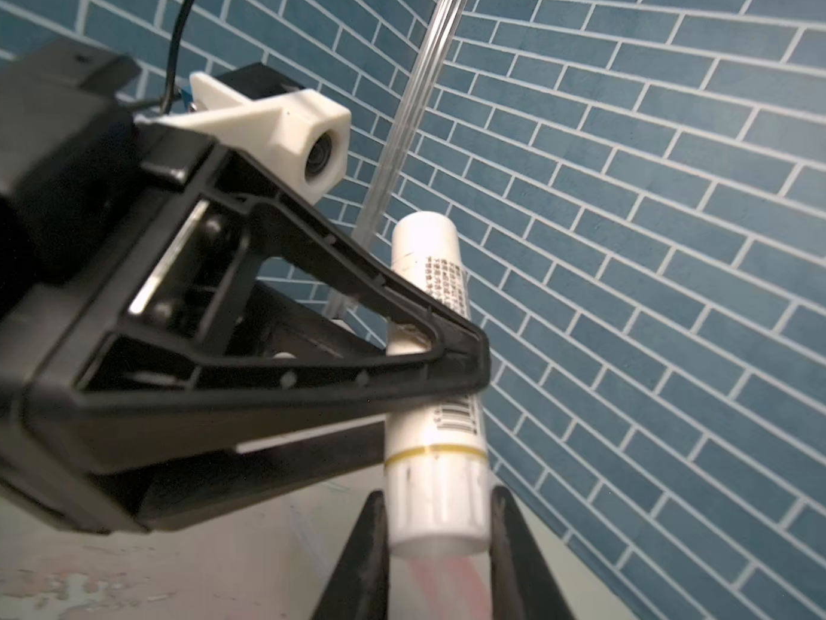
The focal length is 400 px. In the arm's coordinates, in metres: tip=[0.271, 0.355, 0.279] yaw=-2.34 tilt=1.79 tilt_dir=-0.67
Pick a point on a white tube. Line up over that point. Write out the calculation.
White tube: at (431, 268)
Where the gripper would land: (429, 510)
Offset right in the image ≈ -0.018 m
Offset up in the image ≈ 0.037 m
Image right, in the arm's axes = (cos(yaw), sin(yaw)) = (cos(-2.34), sin(-2.34)) = (-0.696, -0.718)
Image up, in the arm's axes = (-sin(yaw), cos(yaw)) = (0.718, -0.696)
Move = offset right × image right + offset up × image up = -0.018 × (-0.696, -0.718) + 0.037 × (0.718, -0.696) = (0.039, -0.013) m
New position = tip + move = (0.271, 0.355) + (0.039, -0.013) = (0.310, 0.342) m
Distance to move = √(0.039² + (-0.013)²) = 0.041 m
Lined up already (within 0.02 m)? 0.041 ≥ 0.02, so no
